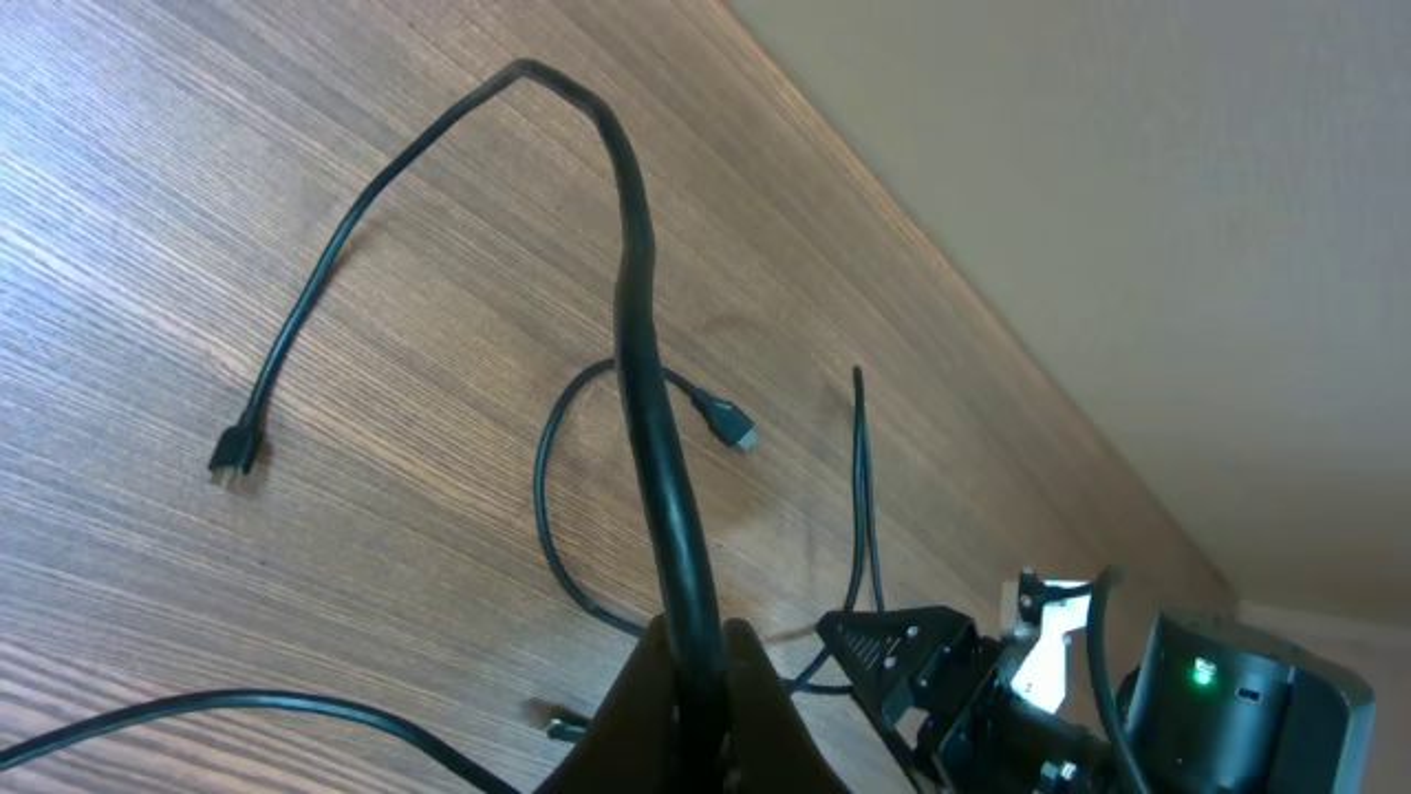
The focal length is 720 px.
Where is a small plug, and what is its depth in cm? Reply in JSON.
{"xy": [237, 448], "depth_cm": 31.2}
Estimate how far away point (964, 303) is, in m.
0.64
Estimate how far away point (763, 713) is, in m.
0.07
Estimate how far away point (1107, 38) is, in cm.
41.2
